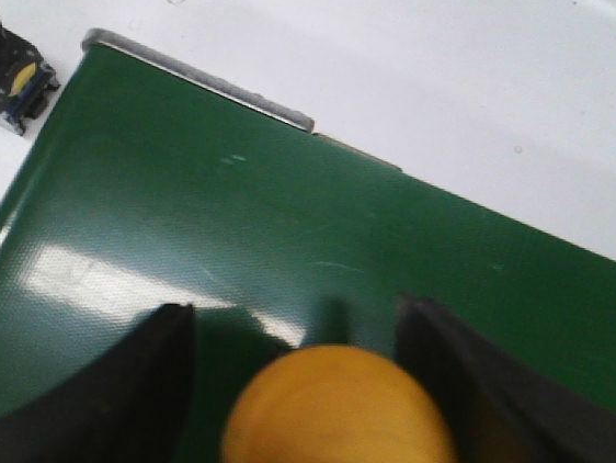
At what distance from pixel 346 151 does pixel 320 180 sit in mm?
13

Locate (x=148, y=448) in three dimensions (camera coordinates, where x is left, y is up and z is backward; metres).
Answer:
(0.028, -0.038, -0.096)

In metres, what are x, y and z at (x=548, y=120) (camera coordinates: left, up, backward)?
(-0.122, 0.057, -0.275)

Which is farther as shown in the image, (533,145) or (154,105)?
(533,145)

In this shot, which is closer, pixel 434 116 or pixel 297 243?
pixel 297 243

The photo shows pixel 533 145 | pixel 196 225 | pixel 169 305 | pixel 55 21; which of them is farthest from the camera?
pixel 533 145

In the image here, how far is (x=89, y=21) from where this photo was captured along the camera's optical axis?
9.61 inches

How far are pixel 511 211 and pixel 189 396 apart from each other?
7.63 inches

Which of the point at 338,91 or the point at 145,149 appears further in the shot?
the point at 338,91

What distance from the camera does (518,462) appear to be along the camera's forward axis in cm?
7.7

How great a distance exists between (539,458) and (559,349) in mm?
115

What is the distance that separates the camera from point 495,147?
0.877 ft

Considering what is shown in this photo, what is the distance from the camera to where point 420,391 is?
0.10 metres

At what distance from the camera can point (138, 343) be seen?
9.9 cm

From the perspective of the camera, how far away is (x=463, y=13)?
280 mm

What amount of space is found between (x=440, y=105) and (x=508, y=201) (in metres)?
0.06

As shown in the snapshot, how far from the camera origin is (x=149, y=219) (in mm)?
162

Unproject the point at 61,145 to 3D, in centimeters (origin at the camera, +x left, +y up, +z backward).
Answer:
(7.5, 2.6, -16.2)

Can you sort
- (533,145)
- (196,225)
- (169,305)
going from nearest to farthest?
(169,305), (196,225), (533,145)

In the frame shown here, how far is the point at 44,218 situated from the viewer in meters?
0.16

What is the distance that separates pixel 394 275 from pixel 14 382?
0.11 metres

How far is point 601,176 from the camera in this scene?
27.4 centimetres

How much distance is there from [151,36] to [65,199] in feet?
0.40
